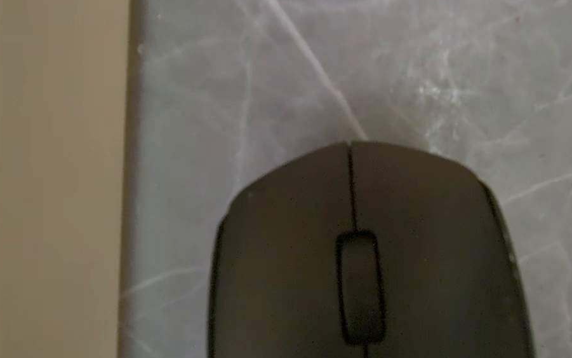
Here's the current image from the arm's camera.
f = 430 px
The camera depth at the point at (499, 187) is 3.5 inches.
Taking depth into account, the held mouse seen at (372, 314) and the point at (499, 187) are 1.7 inches apart.
The held mouse seen at (372, 314) appears at a camera distance of 2.7 inches.
In this image, the depth of the point at (331, 110) is roughly 3.7 inches.
Measured from the camera, the point at (423, 116) is 3.6 inches away.
From the viewpoint of this photo, the point at (518, 72) is 3.4 inches away.
Looking through the camera, the point at (276, 307) is about 2.9 inches away.
The point at (421, 350) is at a depth of 2.6 inches.
